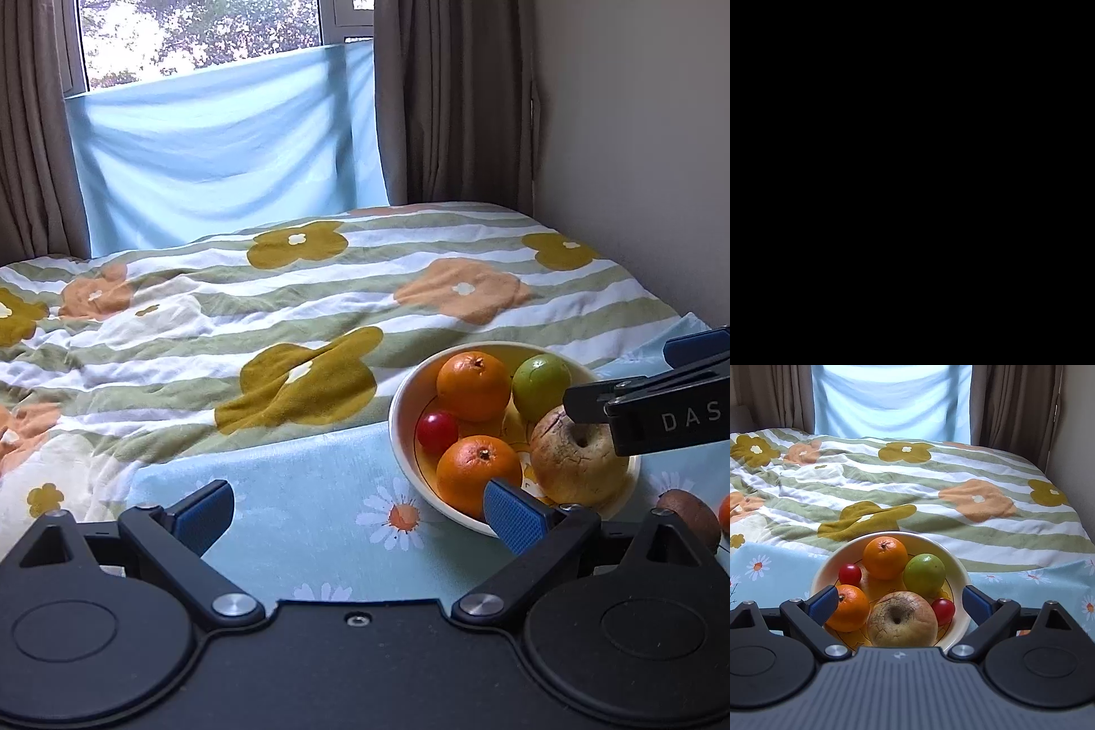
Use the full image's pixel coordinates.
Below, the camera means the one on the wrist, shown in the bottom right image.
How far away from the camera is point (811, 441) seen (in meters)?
1.086

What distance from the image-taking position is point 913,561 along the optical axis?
0.862 ft

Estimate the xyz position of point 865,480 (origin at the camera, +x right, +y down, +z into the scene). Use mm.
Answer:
(-191, -271, 834)

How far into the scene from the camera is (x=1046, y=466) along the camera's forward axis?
113.5 centimetres

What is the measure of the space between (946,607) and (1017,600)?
0.396 ft

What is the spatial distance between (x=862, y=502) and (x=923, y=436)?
0.910 m

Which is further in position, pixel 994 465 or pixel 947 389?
pixel 947 389

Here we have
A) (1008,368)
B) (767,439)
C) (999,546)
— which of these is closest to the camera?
(999,546)

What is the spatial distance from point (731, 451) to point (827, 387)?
0.804m

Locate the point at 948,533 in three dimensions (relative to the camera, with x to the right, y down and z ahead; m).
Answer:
(0.105, -0.040, 0.630)

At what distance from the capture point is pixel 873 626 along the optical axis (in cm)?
19.8

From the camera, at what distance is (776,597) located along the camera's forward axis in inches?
10.57

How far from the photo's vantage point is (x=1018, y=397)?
3.089 feet

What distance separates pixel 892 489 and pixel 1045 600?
2.130 ft

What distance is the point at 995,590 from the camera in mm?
296

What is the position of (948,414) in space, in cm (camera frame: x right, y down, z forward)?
(26.1, -89.6, 124.6)

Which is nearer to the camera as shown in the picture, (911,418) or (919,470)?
(919,470)

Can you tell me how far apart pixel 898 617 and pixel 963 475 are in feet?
2.618

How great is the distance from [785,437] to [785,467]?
1.335 ft

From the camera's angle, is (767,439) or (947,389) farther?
(947,389)

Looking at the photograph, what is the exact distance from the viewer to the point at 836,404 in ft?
3.986

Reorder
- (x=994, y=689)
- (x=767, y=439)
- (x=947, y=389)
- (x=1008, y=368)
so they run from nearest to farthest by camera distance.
(x=994, y=689) → (x=1008, y=368) → (x=767, y=439) → (x=947, y=389)

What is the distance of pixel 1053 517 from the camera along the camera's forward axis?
2.214 feet
